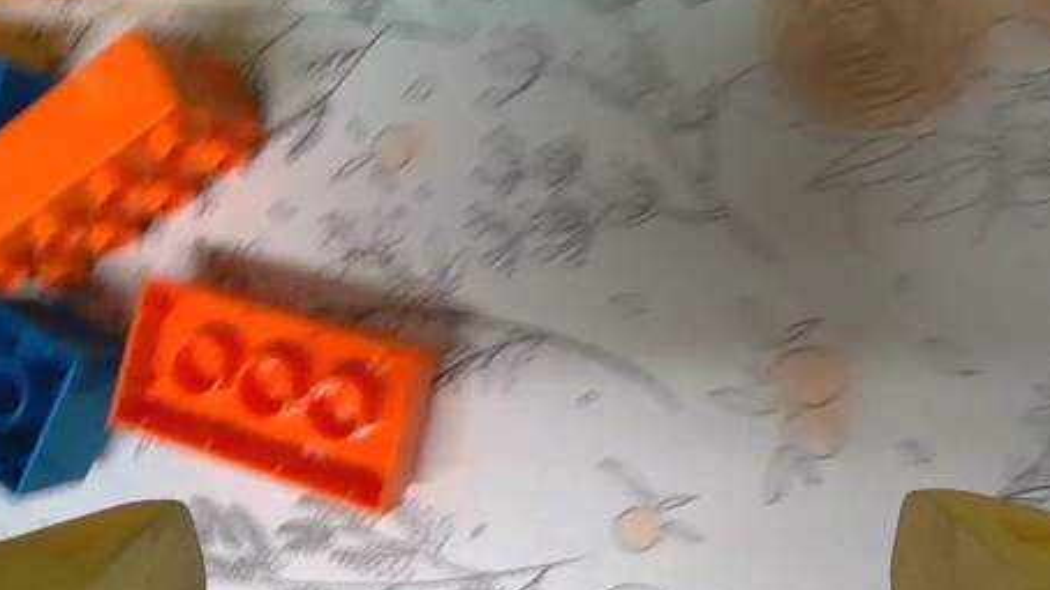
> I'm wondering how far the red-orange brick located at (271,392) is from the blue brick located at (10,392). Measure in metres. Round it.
Estimated: 0.06 m.
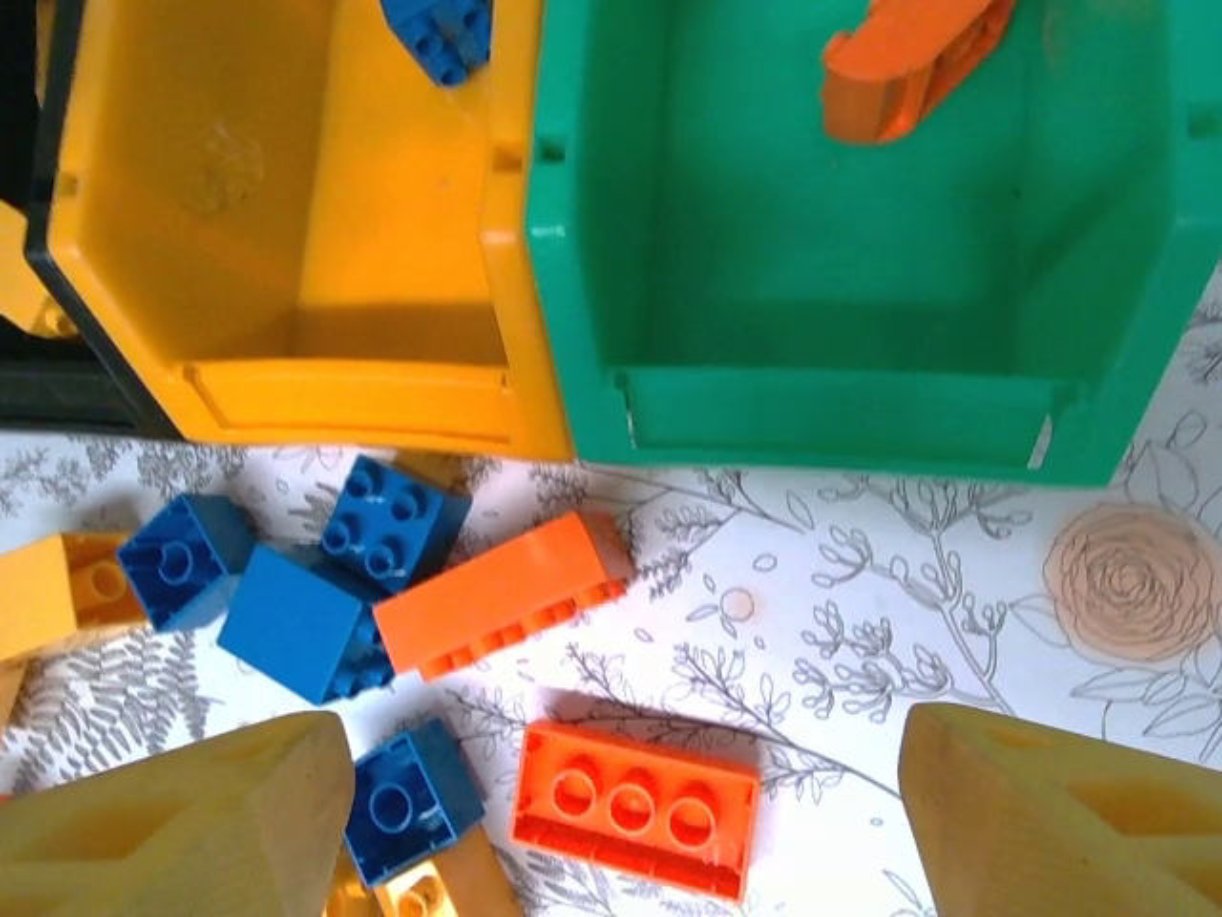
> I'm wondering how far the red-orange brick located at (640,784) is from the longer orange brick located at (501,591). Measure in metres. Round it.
Estimated: 0.06 m.
